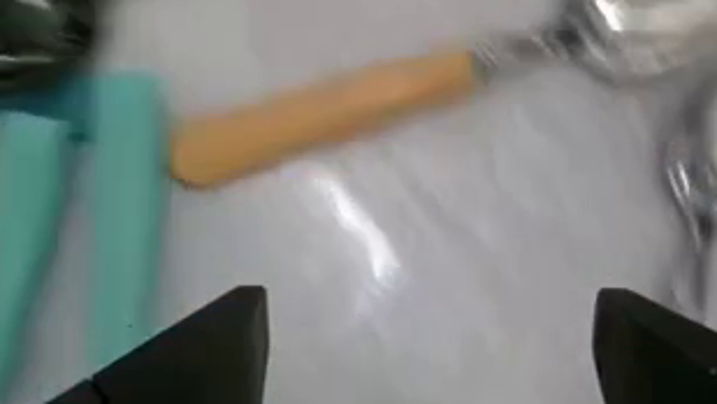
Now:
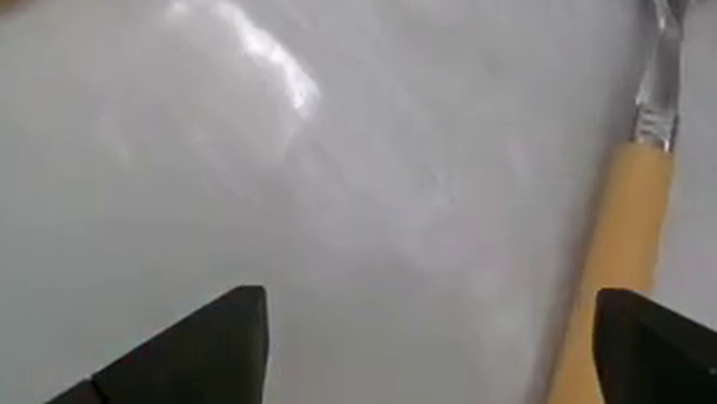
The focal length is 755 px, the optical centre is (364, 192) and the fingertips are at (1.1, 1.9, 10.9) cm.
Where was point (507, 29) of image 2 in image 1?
[584, 235]
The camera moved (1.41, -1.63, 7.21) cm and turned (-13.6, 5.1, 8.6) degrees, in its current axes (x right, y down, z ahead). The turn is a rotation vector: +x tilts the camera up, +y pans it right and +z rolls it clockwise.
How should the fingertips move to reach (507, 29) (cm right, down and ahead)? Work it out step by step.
Same point in image 1: (584, 235)
Lens distortion: small
Corrected for the turn = (584, 235) rotated by (13.6, -5.1, -8.6) degrees = (507, 27)
Parallax in y = 27 - 29 = -2 px, too small to triangulate
Depth ≈ 17.1 cm
Right of the camera = (x - centre x) × depth / focal length = (507 - 364) × 17.1 / 755 = 3.2 cm
Down from the camera = (y - centre y) × depth / focal length = (29 - 192) × 17.1 / 755 = -3.7 cm
Offset = (right, down, depth) - fingertips = (3.2, -3.7, 17.1) - (1.1, 1.9, 10.9) = (2.1, -5.6, 6.2) cm
Is that point where the fingertips would close? no
